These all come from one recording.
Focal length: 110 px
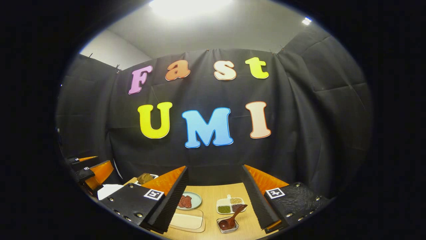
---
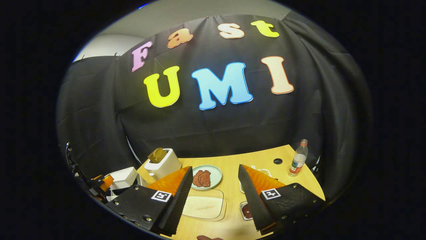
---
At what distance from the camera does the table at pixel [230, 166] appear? 0.562 m
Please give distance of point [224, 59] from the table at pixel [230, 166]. 0.747 m
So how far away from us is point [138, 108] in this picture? 0.730 m
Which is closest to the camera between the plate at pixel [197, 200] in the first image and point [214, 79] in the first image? The plate at pixel [197, 200] in the first image
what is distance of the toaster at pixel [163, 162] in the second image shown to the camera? 0.462 m
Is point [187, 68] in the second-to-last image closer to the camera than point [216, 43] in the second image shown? No
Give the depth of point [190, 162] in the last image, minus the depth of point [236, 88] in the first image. -0.107 m
